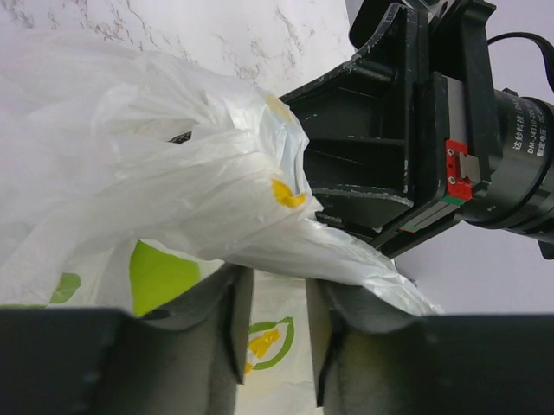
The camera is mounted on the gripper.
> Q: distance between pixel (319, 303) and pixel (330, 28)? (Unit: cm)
56.6 cm
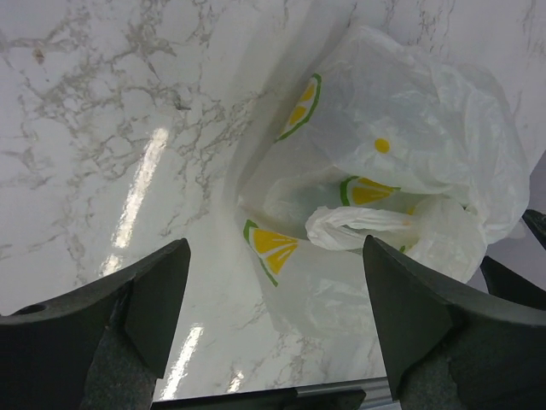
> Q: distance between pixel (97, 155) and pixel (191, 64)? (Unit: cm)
9.6 cm
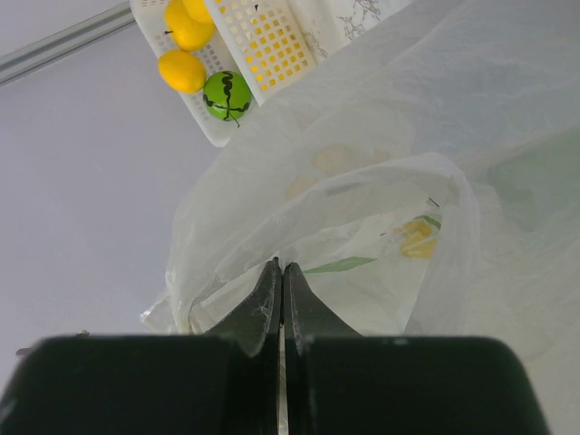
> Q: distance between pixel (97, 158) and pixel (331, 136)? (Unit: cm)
63.9 cm
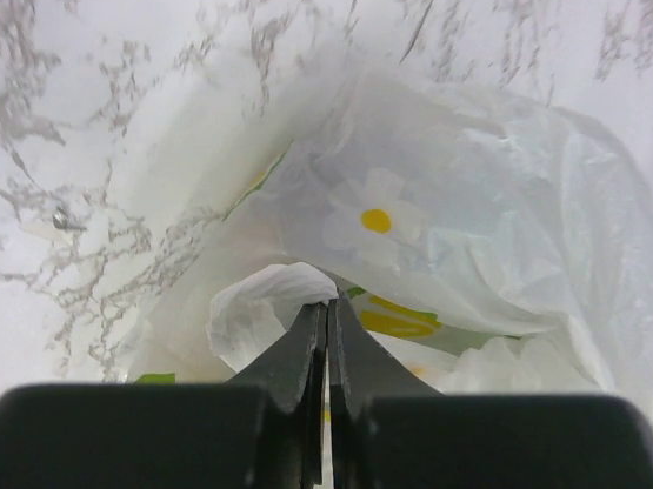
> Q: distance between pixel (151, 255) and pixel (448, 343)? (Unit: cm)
16.0 cm
